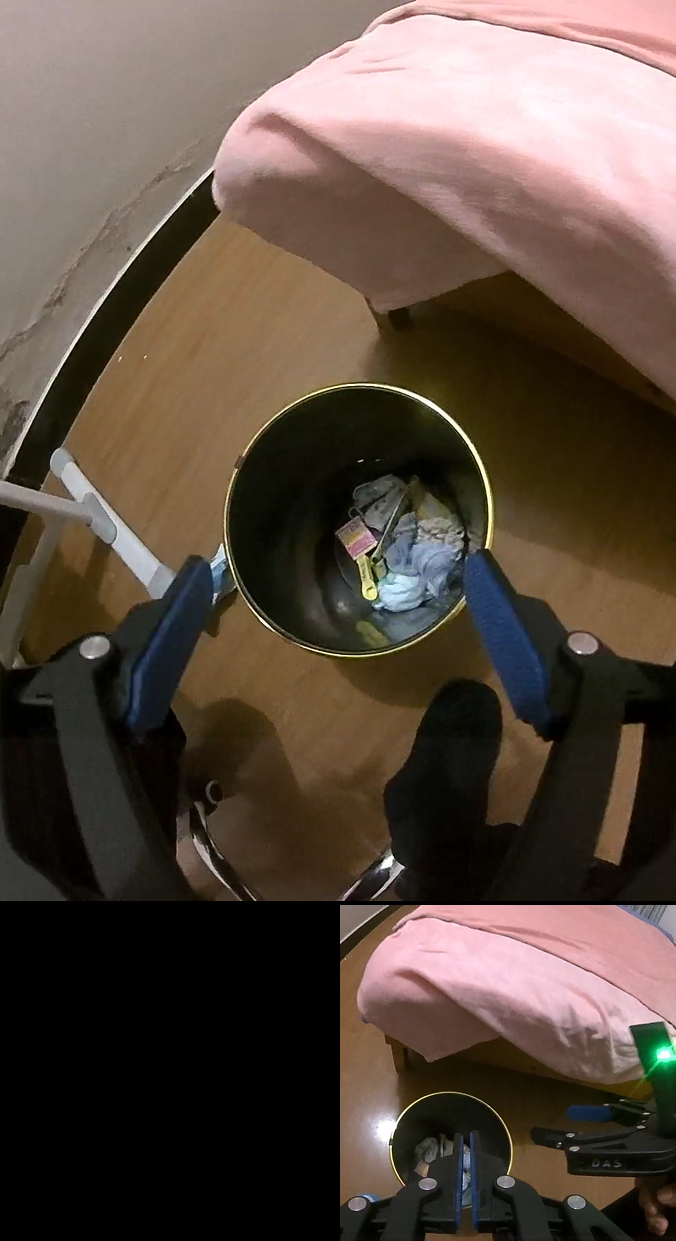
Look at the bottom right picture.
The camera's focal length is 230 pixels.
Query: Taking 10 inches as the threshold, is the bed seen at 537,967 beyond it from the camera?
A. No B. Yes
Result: B. Yes
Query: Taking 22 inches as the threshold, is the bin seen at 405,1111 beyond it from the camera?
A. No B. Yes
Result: A. No
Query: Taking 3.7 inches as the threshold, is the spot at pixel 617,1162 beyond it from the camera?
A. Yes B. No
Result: A. Yes
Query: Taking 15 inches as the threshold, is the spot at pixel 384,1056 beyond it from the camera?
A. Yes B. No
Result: A. Yes
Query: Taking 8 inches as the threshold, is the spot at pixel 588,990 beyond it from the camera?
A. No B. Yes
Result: B. Yes
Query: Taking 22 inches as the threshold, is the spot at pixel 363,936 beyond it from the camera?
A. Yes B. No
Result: A. Yes
